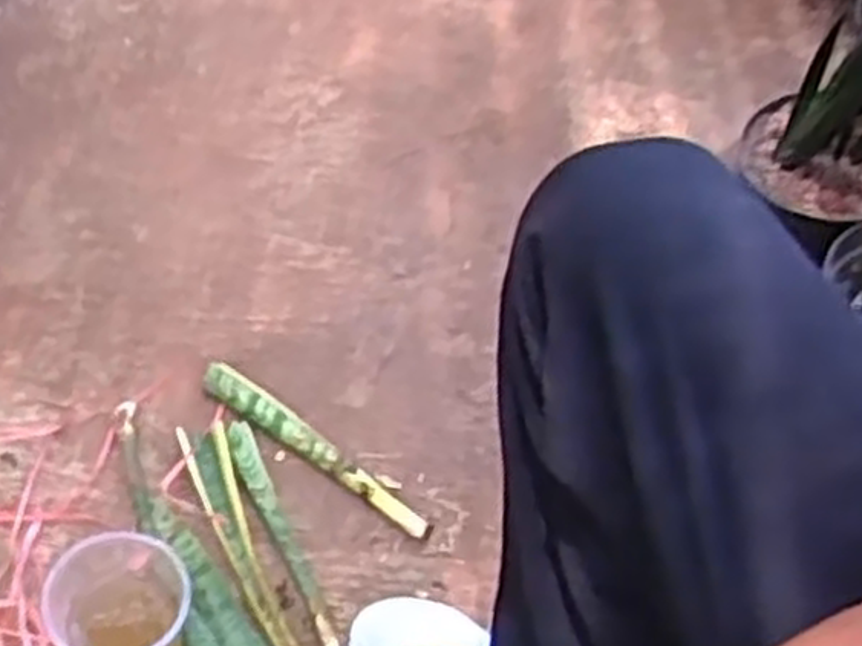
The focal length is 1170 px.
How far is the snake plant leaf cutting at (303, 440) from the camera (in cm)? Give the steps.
Endpoints: (206, 371), (430, 527)
Actual size ≈ 21.6 cm
Apparent size = sqrt((430 - 206)^2 + (527 - 371)^2) = 273 px
Distance from the camera = focal length * actual size / apparent size = 1170 * 21.6 / 273 = 92.6 cm
